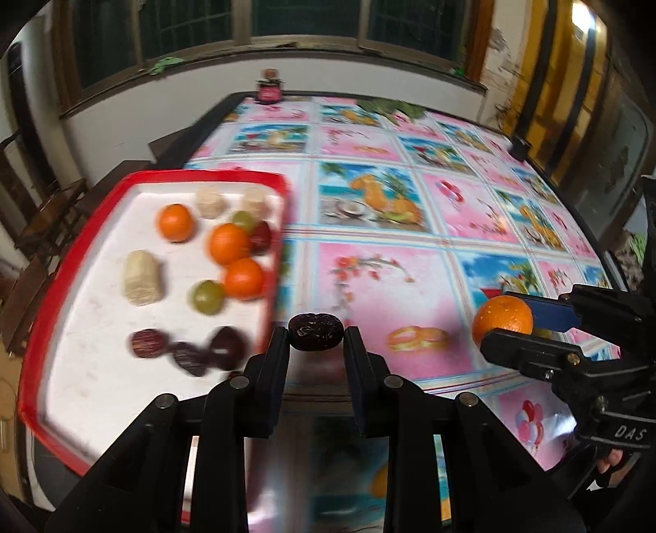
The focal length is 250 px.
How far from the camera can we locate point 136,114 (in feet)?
3.33

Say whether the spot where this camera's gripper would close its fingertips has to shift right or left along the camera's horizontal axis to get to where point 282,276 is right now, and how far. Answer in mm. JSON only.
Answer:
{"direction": "left", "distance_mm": 27}

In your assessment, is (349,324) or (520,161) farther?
(520,161)

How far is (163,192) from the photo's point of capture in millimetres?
257

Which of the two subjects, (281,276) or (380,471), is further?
(281,276)

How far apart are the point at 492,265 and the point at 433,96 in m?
1.36

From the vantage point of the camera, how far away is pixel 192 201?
0.25 m

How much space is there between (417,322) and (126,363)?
0.23 m

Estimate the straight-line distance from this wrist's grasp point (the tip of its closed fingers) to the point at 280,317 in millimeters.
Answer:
61

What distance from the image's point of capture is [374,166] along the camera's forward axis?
12.90 inches

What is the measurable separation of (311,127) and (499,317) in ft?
1.41

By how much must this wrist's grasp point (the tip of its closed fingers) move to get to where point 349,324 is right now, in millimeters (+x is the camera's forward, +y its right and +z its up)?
(55, 26, -7)

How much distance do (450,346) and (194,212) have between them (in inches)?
10.72

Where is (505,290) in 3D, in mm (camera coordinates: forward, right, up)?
(210, 200, -22)

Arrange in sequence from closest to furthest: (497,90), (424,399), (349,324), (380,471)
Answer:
(424,399) → (380,471) → (349,324) → (497,90)

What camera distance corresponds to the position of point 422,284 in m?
0.21

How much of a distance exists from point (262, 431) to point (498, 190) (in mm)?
466

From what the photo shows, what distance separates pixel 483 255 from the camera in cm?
23.7

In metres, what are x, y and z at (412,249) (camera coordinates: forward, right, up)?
(0.235, 0.096, 0.019)

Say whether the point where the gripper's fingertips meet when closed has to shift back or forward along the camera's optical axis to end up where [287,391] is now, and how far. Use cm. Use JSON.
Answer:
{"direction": "forward", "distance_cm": 2.2}

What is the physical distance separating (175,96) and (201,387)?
1522 millimetres

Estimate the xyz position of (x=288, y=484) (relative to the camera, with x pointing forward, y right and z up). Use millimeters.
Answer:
(112, -16, -132)

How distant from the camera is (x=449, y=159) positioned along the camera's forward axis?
1.234 feet

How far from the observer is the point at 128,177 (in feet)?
0.76

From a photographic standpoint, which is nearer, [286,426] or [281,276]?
[286,426]

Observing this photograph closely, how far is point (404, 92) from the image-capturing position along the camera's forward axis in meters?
1.07

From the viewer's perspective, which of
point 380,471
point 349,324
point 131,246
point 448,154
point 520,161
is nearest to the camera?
point 380,471
